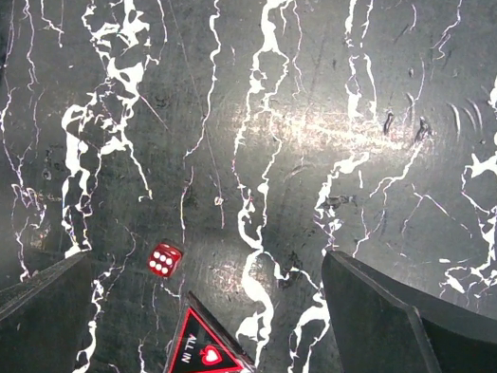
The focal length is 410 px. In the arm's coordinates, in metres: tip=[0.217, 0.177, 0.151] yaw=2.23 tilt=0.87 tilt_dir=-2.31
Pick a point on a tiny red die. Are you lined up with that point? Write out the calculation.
Tiny red die: pixel (166, 256)
Going straight down, the gripper lands at: (240, 227)
Error right in the image ≈ -0.048 m
Error up in the image ≈ -0.017 m
Image right, in the arm's axes = (cos(yaw), sin(yaw)) = (cos(2.23), sin(2.23)) = (-0.612, 0.790)
Image up, in the arm's axes = (-sin(yaw), cos(yaw)) = (-0.790, -0.612)
Move = error right * image right + error up * image up = -0.048 * (-0.612, 0.790) + (-0.017) * (-0.790, -0.612) = (0.043, -0.028) m
Target = tip + move = (0.217, 0.177) + (0.043, -0.028) = (0.260, 0.149) m
Distance to move = sqrt(0.043^2 + (-0.028)^2) = 0.051 m
Lined up (within 0.02 m)? 0.051 >= 0.02, so no
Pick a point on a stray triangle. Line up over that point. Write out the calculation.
Stray triangle: pixel (208, 358)
Going straight down, the gripper lands at: (240, 227)
Error right in the image ≈ -0.022 m
Error up in the image ≈ -0.090 m
Image right, in the arm's axes = (cos(yaw), sin(yaw)) = (cos(2.23), sin(2.23)) = (-0.612, 0.790)
Image up, in the arm's axes = (-sin(yaw), cos(yaw)) = (-0.790, -0.612)
Move = error right * image right + error up * image up = -0.022 * (-0.612, 0.790) + (-0.090) * (-0.790, -0.612) = (0.085, 0.038) m
Target = tip + move = (0.217, 0.177) + (0.085, 0.038) = (0.302, 0.215) m
Distance to move = sqrt(0.085^2 + 0.038^2) = 0.093 m
Lined up before moving (within 0.02 m)? 0.093 >= 0.02, so no
